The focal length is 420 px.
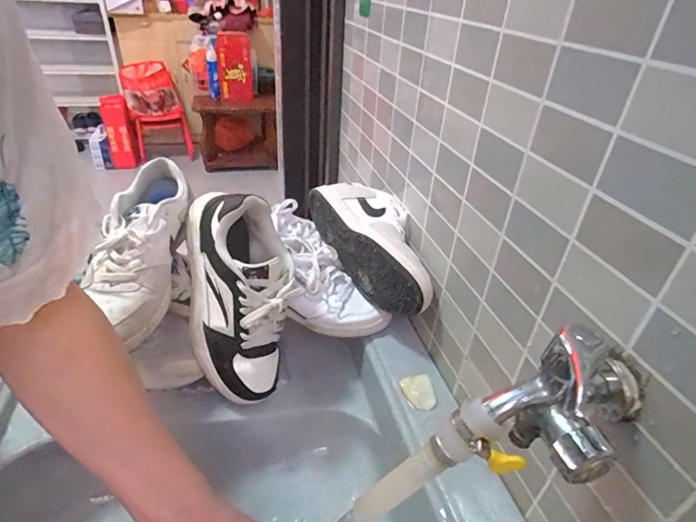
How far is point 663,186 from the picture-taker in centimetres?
29.8

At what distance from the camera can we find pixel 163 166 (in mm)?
555

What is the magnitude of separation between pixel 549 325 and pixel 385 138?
38.4 centimetres

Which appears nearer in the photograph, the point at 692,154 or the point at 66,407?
the point at 692,154

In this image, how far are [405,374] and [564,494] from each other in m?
0.217

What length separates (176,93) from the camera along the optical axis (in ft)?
8.126

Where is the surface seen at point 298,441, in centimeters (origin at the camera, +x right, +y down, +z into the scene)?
(-7.1, 25.6, 59.5)

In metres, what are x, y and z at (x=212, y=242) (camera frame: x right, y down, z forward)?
(-0.160, -0.022, 0.495)

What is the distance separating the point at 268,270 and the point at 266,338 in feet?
0.293

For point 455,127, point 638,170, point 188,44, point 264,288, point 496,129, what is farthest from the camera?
point 188,44

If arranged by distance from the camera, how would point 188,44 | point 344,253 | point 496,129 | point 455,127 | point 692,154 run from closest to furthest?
point 692,154 → point 496,129 → point 455,127 → point 344,253 → point 188,44

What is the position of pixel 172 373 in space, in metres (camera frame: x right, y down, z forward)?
(-0.223, 0.143, 0.531)

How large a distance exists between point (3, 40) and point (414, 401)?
484mm

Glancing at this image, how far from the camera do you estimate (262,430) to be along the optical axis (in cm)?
59.9

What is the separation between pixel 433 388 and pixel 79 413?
0.376 m

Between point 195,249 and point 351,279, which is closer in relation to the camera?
point 195,249

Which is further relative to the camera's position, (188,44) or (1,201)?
(188,44)

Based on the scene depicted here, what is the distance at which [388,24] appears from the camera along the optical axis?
579 millimetres

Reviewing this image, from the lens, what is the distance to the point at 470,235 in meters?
0.450

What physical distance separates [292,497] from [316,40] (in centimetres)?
122.9

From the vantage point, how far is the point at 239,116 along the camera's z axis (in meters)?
2.639

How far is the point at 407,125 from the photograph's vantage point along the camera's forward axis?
55.6 cm

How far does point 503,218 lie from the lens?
39.2cm
